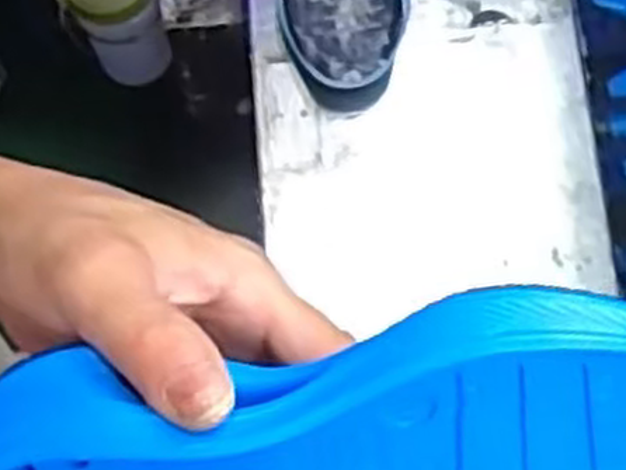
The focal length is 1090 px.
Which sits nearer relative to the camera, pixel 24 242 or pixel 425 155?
pixel 24 242

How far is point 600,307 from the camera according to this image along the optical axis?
285mm

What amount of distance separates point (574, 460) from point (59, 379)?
5.96 inches

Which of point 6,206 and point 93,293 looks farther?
point 6,206

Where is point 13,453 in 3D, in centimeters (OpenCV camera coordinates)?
(-8.1, 5.9, 29.8)

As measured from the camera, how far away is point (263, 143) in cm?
79.1

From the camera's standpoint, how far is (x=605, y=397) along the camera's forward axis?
30.2cm

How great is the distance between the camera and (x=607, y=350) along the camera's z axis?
0.928 ft

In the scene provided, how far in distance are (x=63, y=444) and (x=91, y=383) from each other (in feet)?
0.060

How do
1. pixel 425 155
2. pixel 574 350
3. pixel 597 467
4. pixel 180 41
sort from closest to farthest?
pixel 574 350
pixel 597 467
pixel 425 155
pixel 180 41

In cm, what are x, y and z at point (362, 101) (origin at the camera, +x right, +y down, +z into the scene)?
(3.6, -9.7, 79.5)

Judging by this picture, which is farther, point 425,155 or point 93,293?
point 425,155

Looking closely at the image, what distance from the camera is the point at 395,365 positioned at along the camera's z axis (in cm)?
29.4

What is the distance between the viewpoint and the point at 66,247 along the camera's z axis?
1.046 ft

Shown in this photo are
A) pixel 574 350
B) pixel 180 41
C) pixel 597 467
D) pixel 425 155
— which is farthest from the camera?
pixel 180 41

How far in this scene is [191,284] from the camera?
0.340 metres

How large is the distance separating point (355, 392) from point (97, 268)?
3.20 inches

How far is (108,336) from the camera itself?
11.91 inches

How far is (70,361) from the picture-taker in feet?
1.020

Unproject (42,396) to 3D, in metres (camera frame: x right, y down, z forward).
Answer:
(-0.075, 0.045, 0.305)

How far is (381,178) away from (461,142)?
0.063 meters

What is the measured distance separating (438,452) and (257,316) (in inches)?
2.75

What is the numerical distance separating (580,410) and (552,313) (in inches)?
1.48
